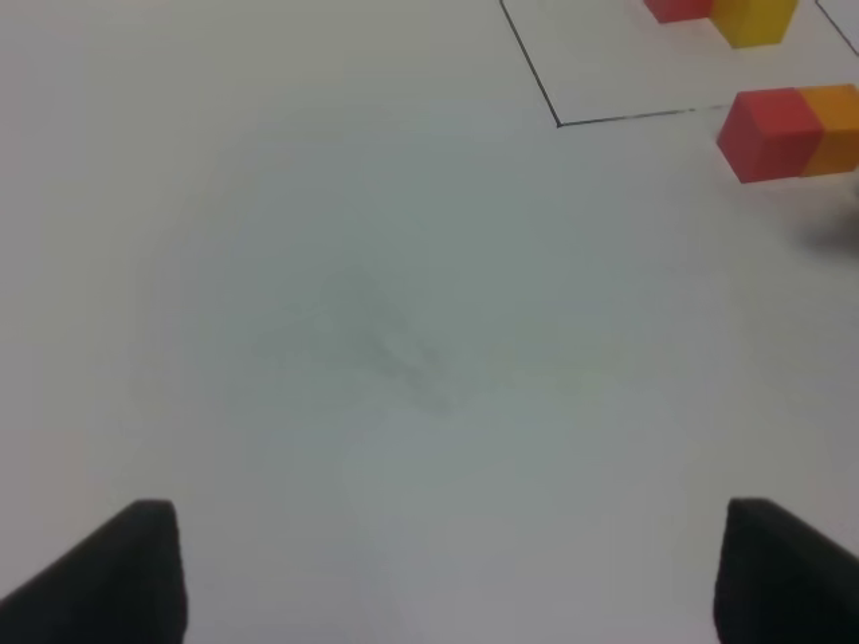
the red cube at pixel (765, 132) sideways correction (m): 0.17 right
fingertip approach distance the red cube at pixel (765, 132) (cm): 33
